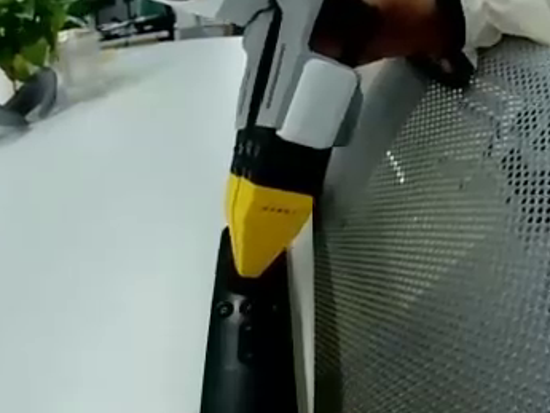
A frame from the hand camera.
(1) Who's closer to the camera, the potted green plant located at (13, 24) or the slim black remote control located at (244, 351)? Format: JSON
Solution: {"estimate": "slim black remote control"}
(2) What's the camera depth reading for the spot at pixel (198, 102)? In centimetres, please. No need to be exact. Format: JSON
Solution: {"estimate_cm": 46}
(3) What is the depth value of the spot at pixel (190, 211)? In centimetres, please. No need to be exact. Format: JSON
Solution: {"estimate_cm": 24}
